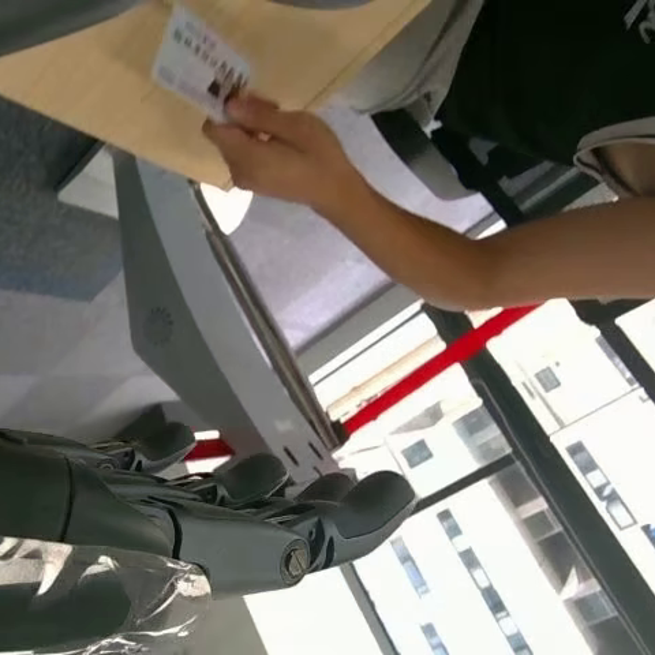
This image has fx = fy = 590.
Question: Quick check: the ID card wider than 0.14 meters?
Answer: no

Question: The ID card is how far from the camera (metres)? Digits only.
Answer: 0.468

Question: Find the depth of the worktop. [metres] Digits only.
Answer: 0.441

